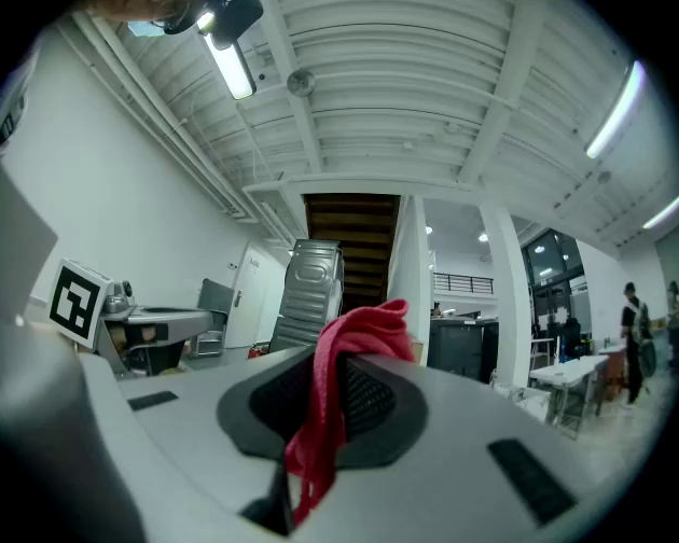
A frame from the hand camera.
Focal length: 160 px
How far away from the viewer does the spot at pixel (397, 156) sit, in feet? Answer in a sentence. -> From the lens, the spot at pixel (397, 156) is about 5.1ft away.
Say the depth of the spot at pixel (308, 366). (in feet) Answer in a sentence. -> The depth of the spot at pixel (308, 366) is 0.3ft.
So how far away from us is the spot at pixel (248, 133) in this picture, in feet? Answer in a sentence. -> In this image, the depth of the spot at pixel (248, 133) is roughly 3.7ft.
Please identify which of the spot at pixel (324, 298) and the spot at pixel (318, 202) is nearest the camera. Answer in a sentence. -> Of the spot at pixel (324, 298) and the spot at pixel (318, 202), the camera is closer to the spot at pixel (324, 298).
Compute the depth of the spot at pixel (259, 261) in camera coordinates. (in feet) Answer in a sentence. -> From where the picture was taken, the spot at pixel (259, 261) is about 10.8ft away.
